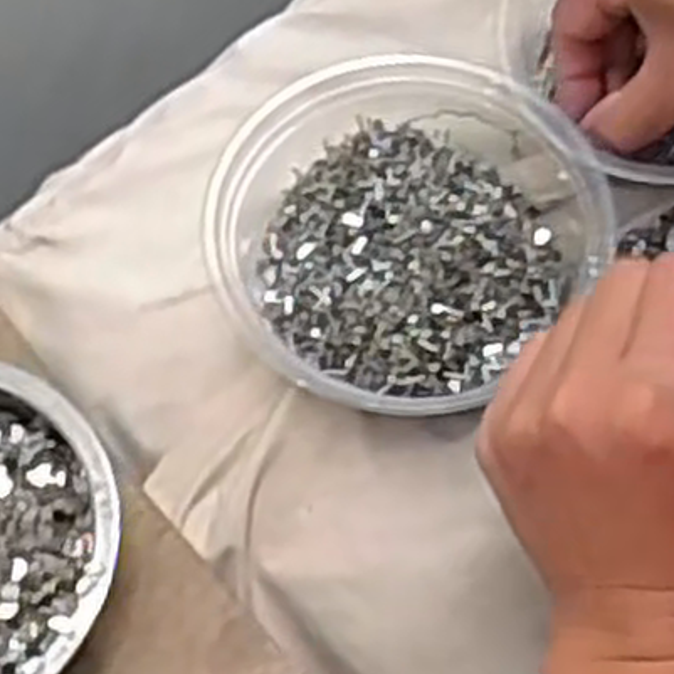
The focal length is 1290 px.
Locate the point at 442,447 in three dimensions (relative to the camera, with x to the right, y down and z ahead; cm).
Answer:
(3.7, 3.8, 44.2)

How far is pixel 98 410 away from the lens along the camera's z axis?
480 millimetres

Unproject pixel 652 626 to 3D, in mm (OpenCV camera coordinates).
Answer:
(81, 75, 323)

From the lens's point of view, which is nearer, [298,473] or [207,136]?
[298,473]

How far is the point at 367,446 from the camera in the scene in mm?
449

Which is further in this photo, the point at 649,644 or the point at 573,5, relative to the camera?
the point at 573,5

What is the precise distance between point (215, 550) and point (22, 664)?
0.080m

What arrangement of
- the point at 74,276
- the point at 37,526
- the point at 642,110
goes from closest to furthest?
1. the point at 37,526
2. the point at 642,110
3. the point at 74,276

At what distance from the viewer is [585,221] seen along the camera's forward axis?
1.517 ft

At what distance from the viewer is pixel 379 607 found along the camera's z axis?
425 mm

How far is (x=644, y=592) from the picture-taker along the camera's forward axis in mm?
323

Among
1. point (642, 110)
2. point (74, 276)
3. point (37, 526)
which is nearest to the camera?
point (37, 526)

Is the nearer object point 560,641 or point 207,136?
point 560,641

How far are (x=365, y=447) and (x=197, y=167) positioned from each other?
0.453 ft

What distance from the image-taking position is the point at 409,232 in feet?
1.459

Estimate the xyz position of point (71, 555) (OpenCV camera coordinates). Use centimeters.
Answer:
(-7.8, 6.5, 38.8)

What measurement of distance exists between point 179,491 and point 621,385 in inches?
7.82

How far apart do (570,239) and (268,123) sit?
0.375 ft

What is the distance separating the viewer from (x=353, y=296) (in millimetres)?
440

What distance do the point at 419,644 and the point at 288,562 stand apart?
0.175 feet

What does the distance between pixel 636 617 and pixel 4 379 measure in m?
0.208

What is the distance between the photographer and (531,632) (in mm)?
414

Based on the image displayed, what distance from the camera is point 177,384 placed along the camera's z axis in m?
0.475
